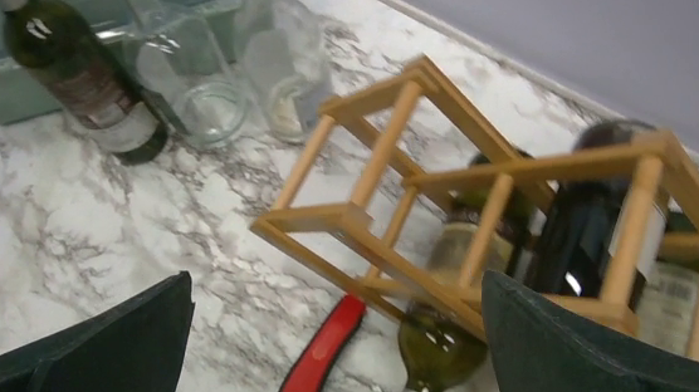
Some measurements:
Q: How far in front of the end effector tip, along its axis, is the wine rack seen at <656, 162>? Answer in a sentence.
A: The gripper's remaining advance to be level with the wine rack seen at <656, 162> is 12 centimetres.
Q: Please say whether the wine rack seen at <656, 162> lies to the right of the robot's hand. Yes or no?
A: yes
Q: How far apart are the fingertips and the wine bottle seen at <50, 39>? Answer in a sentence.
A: The wine bottle seen at <50, 39> lies roughly 42 centimetres from the fingertips.
